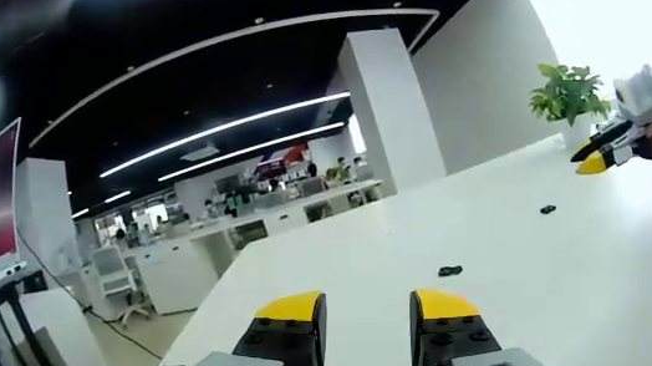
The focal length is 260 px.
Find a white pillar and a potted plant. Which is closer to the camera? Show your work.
White pillar: at (403, 153), depth ≈ 310.5 cm
Potted plant: at (566, 100), depth ≈ 78.6 cm
Depths: 78.6 < 310.5
Closer to the camera: potted plant
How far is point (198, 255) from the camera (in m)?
2.096
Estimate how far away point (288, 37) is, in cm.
299.5
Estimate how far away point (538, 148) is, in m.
1.071
